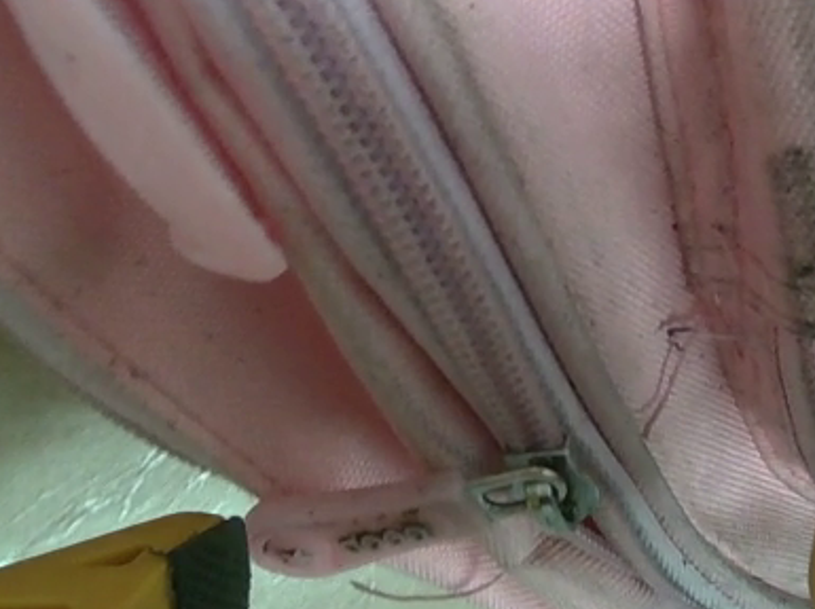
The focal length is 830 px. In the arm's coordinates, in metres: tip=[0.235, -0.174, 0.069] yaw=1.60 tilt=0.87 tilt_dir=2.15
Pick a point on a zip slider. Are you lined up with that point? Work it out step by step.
Zip slider: pixel (526, 491)
Where the gripper would land if lowered vertically: (526, 550)
Offset right in the image ≈ -0.004 m
Offset up in the image ≈ 0.008 m
Image right, in the arm's axes = (cos(yaw), sin(yaw)) = (cos(1.60), sin(1.60)) = (-0.029, 1.000)
Image up, in the arm's axes = (-sin(yaw), cos(yaw)) = (-1.000, -0.029)
Move = offset right × image right + offset up × image up = -0.004 × (-0.029, 1.000) + 0.008 × (-1.000, -0.029) = (-0.008, -0.004) m
New position = tip + move = (0.235, -0.174) + (-0.008, -0.004) = (0.227, -0.178) m
Length of the move = √((-0.008)² + (-0.004)²) = 0.009 m
Lined up (within 0.02 m)? 0.009 < 0.02, so yes
